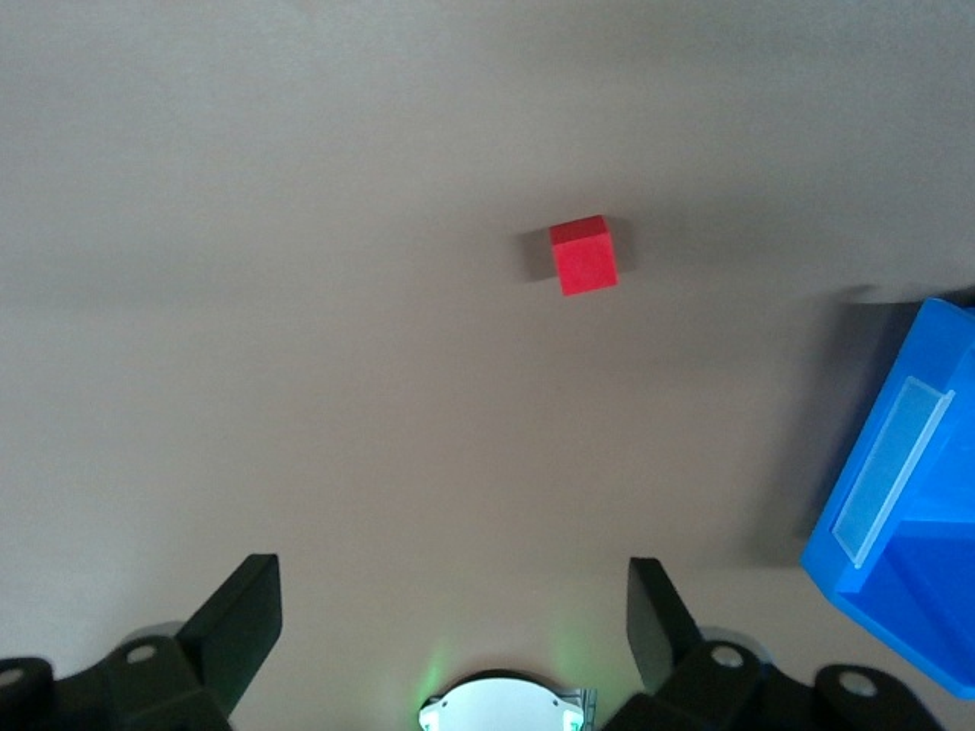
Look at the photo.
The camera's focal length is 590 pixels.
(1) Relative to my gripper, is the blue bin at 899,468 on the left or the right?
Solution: For the blue bin at 899,468, it's right.
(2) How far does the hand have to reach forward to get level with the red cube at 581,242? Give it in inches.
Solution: Looks like 7.5 in.
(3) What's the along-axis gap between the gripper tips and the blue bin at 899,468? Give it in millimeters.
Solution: I'd say 221 mm.
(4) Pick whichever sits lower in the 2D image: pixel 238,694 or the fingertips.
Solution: In the 2D image, pixel 238,694 appears lower than the fingertips.
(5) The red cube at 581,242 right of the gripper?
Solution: Yes.
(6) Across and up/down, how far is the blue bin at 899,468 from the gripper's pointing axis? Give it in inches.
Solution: The in-plane displacement from the gripper axis to the blue bin at 899,468 amounts to 11.0 in to the right and 0.8 in down.
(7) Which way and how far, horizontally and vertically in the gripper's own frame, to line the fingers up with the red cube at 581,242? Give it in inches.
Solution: Shift 2.4 in to the right and 4.8 in up.
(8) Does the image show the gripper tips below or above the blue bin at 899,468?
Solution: The gripper tips appear below the blue bin at 899,468 in the image.
